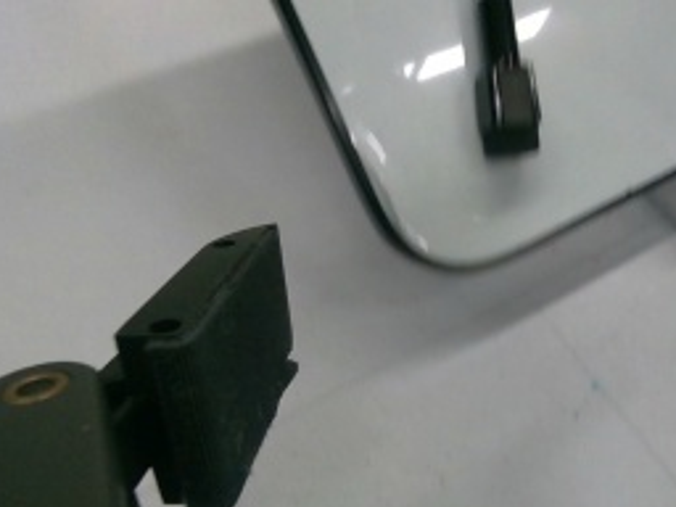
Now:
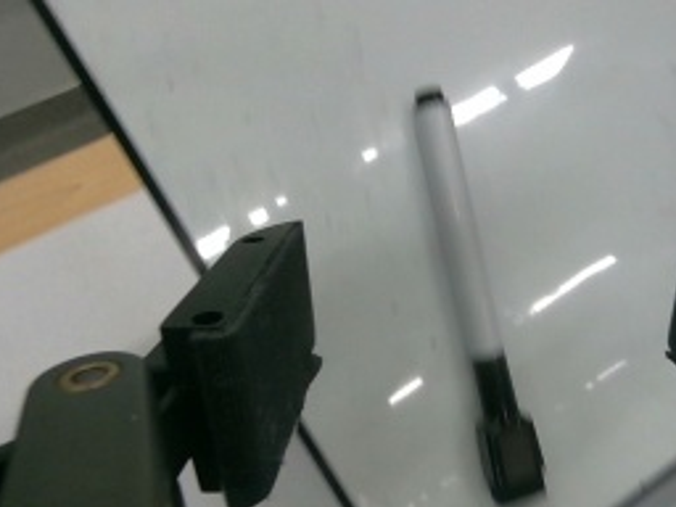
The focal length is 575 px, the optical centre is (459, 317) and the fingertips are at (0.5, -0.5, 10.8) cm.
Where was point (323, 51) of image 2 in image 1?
out of view
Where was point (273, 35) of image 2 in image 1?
out of view
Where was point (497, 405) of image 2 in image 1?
[501, 48]
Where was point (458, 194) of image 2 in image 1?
out of view
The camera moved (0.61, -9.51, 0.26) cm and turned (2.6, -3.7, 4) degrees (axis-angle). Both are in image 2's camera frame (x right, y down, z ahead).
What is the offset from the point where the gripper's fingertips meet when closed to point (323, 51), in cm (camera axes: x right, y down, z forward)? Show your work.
In image 1: out of view, so can't triangulate
Depth ≈ 15.4 cm
Right of the camera = (x − centre x) × depth ÷ focal length = (323 − 459) × 15.4 ÷ 575 = -3.6 cm
Down from the camera = (y − centre y) × depth ÷ focal length = (51 − 317) × 15.4 ÷ 575 = -7.1 cm
Offset = (right, down, depth) − fingertips = (-3.6, -7.1, 15.4) − (0.5, -0.5, 10.8) = (-4.1, -6.6, 4.6) cm
Between the fingers? no
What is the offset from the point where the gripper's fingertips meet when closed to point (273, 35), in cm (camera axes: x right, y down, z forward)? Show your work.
In image 1: out of view, so can't triangulate
Depth ≈ 15.0 cm
Right of the camera = (x − centre x) × depth ÷ focal length = (273 − 459) × 15.0 ÷ 575 = -4.9 cm
Down from the camera = (y − centre y) × depth ÷ focal length = (35 − 317) × 15.0 ÷ 575 = -7.4 cm
Offset = (right, down, depth) − fingertips = (-4.9, -7.4, 15.0) − (0.5, -0.5, 10.8) = (-5.4, -6.9, 4.2) cm
Between the fingers? no
